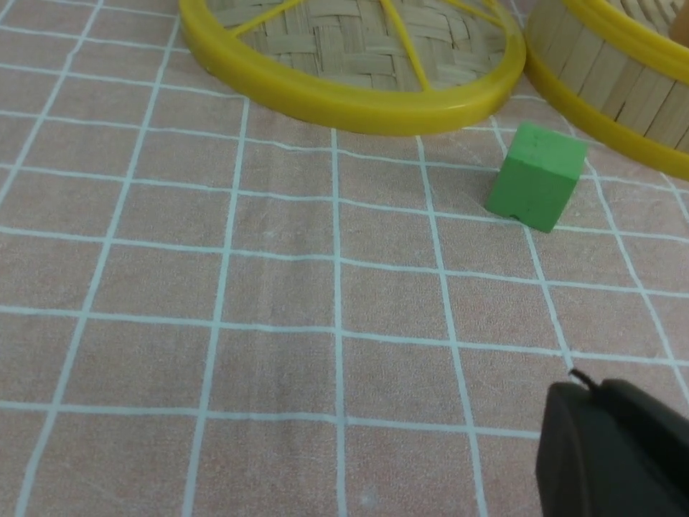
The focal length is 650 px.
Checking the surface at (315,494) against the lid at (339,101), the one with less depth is the surface at (315,494).
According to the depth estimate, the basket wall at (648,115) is 392 mm from the camera.
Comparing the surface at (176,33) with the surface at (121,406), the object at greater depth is the surface at (176,33).
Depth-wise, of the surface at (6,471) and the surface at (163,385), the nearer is the surface at (6,471).
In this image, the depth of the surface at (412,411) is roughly 254 mm.
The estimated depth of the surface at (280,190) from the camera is 337 mm.
